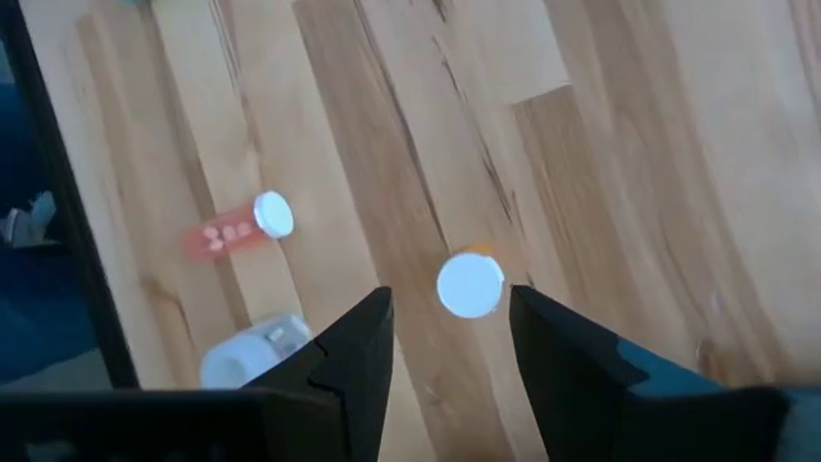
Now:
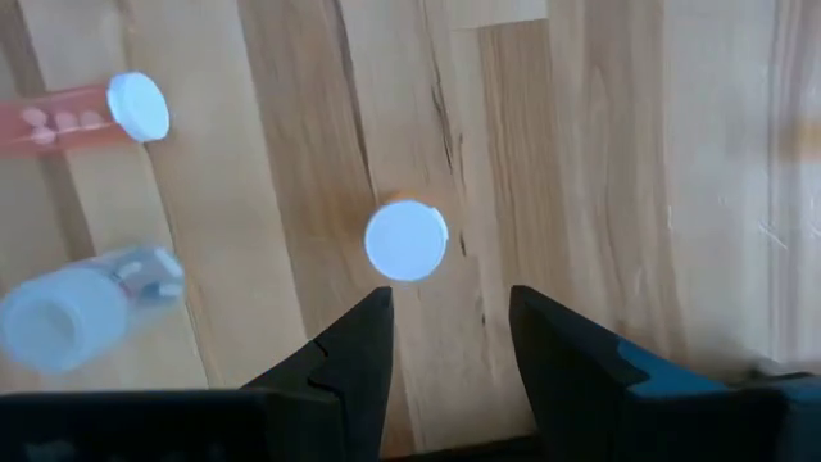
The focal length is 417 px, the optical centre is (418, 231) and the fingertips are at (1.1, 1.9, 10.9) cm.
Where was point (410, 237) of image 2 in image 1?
[473, 280]
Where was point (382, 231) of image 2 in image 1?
[449, 279]
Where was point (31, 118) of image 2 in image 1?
[209, 234]
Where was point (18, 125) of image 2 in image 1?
[201, 240]
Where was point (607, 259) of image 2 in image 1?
[676, 283]
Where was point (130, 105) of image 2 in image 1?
[267, 215]
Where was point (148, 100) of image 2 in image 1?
[278, 209]
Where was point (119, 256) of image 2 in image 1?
[268, 324]
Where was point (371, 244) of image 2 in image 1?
[441, 290]
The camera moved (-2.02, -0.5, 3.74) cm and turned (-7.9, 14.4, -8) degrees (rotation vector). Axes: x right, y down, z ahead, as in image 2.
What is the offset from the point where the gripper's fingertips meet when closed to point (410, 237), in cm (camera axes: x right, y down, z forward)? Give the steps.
Match in image 1: (473, 280)
Lens distortion: small
With the camera's turn undone = (473, 280) rotated by (7.9, -14.4, 8) degrees = (364, 222)
Shift in x = 364 − 410 = -46 px
Pixels from centre = 364 − 418 = -54 px
Depth = (focal length × move right − pixels from centre × move ahead) / shift = (417 × (-2.02) − (-54) × 3.74) / (-46) = (-842.34 − (-201.96)) / (-46) = -640.38 / (-46) = 13.9 cm
Right of the camera = (x − centre x) × depth / focal length = (410 − 418) × 13.9 / 417 = -0.3 cm
Down from the camera = (y − centre y) × depth / focal length = (237 − 231) × 13.9 / 417 = 0.2 cm
From the fingertips = (right, down, depth) − fingertips = (-0.3, 0.2, 13.9) − (1.1, 1.9, 10.9) = (-1.4, -1.7, 3.0) cm
Between the fingers? no
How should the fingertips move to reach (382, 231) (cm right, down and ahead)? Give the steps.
Match in image 1: (449, 279)
Lens distortion: small
With the camera's turn undone = (449, 279) rotated by (7.9, -14.4, 8) degrees = (341, 218)
Shift in x = 341 − 382 = -41 px
Pixels from centre = 341 − 418 = -77 px
Depth = (focal length × move right − pixels from centre × move ahead) / shift = (417 × (-2.02) − (-77) × 3.74) / (-41) = (-842.34 − (-287.98)) / (-41) = -554.36 / (-41) = 13.5 cm
Right of the camera = (x − centre x) × depth / focal length = (382 − 418) × 13.5 / 417 = -1.2 cm
Down from the camera = (y − centre y) × depth / focal length = (231 − 231) × 13.5 / 417 = 0.0 cm
From the fingertips = (right, down, depth) − fingertips = (-1.2, 0.0, 13.5) − (1.1, 1.9, 10.9) = (-2.3, -1.9, 2.6) cm
Between the fingers? no
